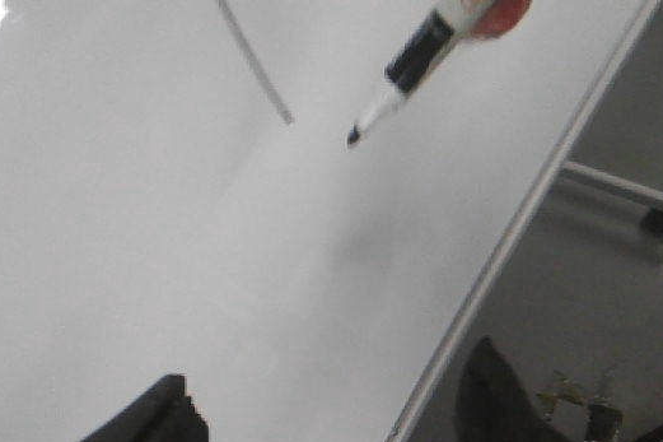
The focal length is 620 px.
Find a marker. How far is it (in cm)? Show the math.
Position in the image: (449, 22)
Edges: (400, 53), (425, 77)
Size in the image = √((425 - 400)² + (77 - 53)²) = 35 px
Actual size ≈ 1.3 cm
Depth = focal length · actual size / size in the image = 620 · 1.3 / 35 = 23.0 cm
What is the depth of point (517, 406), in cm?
9.9
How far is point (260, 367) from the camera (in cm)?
36.6
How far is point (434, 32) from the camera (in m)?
0.229
